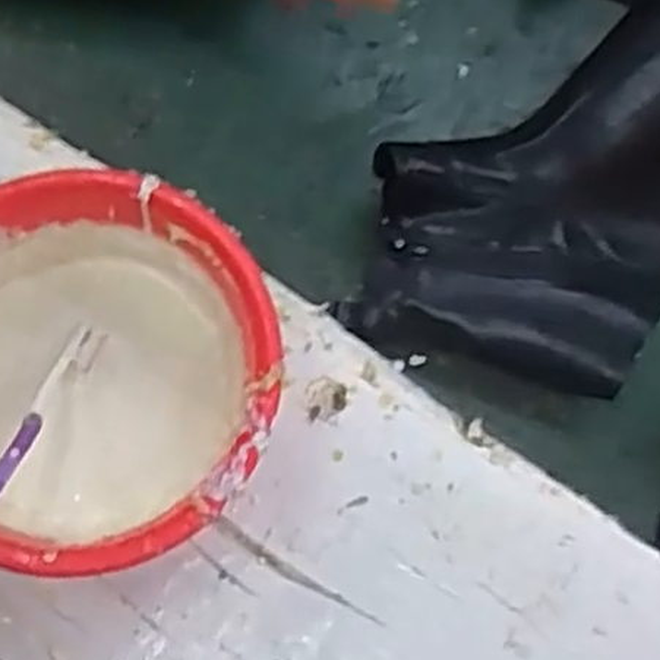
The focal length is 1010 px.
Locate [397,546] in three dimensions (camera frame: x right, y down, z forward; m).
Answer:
(0.034, 0.112, 0.531)

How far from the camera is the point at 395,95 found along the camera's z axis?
2.119 feet

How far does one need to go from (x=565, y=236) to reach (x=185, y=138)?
236mm

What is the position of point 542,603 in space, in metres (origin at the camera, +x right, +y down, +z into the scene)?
(0.107, 0.139, 0.530)

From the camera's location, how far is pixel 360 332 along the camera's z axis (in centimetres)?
57.7

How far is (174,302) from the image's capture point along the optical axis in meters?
0.55

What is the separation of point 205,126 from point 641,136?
0.26m

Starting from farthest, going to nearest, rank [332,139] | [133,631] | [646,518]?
[332,139] → [646,518] → [133,631]

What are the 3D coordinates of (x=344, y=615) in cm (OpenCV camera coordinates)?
(0.7, 14.5, 52.2)

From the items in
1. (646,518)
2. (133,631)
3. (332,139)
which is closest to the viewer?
(133,631)

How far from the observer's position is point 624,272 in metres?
0.59

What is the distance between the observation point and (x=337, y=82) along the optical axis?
64.6cm

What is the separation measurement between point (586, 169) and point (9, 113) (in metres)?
0.34

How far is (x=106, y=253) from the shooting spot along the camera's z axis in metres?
0.54

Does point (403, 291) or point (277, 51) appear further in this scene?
point (277, 51)

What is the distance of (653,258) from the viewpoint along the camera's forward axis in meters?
0.59

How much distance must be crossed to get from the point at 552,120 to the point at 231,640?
34.5 cm

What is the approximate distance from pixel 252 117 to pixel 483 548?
11.66 inches

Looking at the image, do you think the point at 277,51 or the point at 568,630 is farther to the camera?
the point at 277,51

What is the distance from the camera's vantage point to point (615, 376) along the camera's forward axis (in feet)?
1.89

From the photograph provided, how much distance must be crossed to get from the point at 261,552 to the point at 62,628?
0.354ft

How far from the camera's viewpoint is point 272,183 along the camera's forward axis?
620mm

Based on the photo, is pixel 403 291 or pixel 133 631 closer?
pixel 133 631
